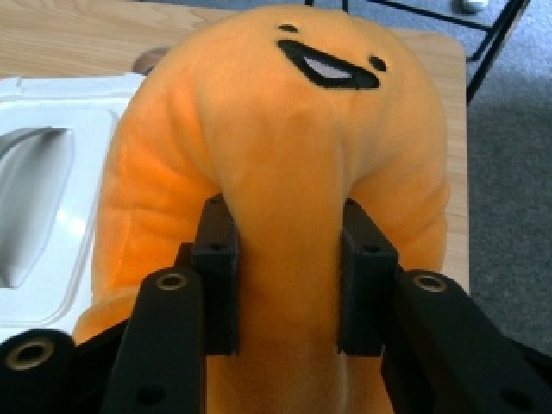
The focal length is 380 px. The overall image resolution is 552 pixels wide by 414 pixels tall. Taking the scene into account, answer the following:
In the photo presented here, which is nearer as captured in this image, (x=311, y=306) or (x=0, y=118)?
(x=311, y=306)

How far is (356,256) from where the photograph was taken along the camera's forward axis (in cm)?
7.8

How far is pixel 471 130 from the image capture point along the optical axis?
106.4 cm

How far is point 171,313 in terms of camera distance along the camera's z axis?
0.06m

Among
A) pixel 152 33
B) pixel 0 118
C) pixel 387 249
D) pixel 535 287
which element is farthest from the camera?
pixel 535 287

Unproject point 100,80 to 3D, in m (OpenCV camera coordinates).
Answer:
(-0.145, -0.105, 0.297)

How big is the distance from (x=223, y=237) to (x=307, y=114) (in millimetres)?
32

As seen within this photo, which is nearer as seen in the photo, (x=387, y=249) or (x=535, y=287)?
(x=387, y=249)

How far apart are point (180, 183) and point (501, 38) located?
0.86 meters

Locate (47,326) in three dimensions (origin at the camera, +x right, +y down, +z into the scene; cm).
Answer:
(-13.3, 7.0, 20.6)

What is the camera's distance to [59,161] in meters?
0.26

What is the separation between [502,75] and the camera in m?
1.17

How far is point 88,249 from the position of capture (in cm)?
22.9

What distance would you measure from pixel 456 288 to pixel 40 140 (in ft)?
0.96

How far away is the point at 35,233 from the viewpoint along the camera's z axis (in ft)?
0.76

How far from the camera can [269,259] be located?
0.277 ft

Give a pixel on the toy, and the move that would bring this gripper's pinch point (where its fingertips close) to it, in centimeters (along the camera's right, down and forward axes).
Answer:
[288,285], offset (0.5, 1.1, -2.8)

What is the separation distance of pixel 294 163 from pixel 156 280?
0.04 m
